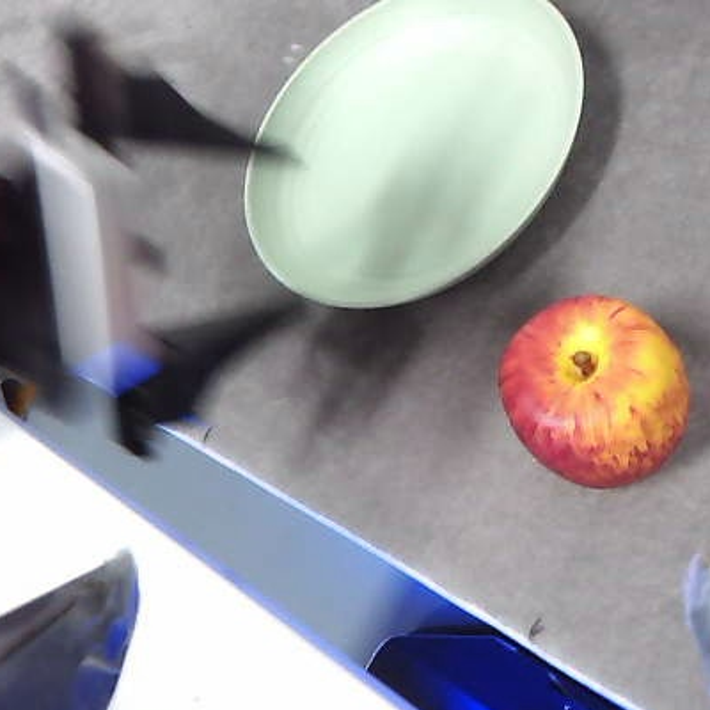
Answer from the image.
the apple @ (x=595, y=393) grasp width: 7.5 centimeters
measured depth of the plate @ (x=414, y=149): 45.1 centimeters
